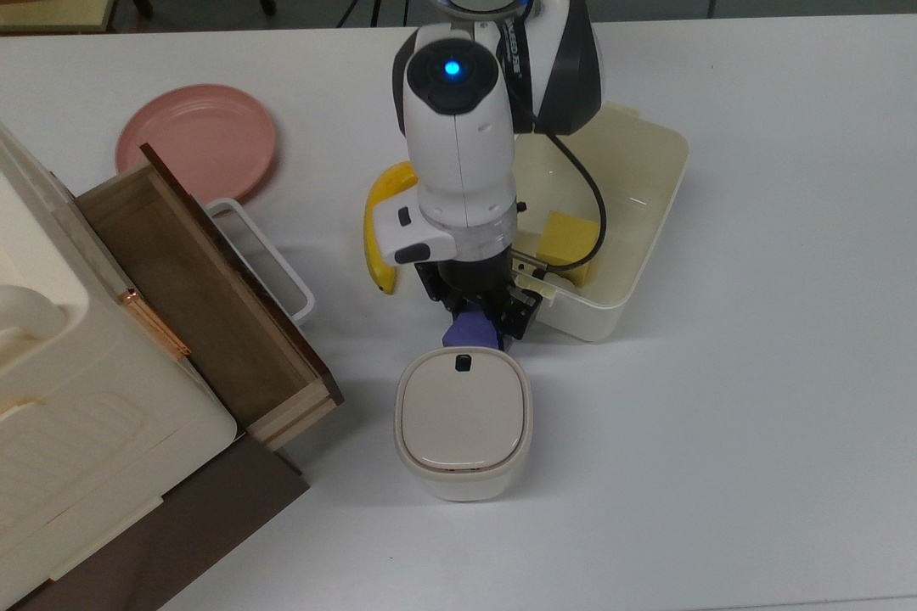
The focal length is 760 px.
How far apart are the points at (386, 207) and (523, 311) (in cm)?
16.7
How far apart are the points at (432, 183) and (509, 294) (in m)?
0.18
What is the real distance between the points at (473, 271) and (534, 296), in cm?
8.1
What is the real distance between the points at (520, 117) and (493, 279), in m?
0.15
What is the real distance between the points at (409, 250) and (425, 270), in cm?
12.5
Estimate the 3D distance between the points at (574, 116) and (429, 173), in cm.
14.3
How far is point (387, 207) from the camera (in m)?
0.68
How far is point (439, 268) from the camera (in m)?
0.72
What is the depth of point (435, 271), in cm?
79.1
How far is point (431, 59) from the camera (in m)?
0.56
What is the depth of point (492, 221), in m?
0.65
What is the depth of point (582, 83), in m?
0.64
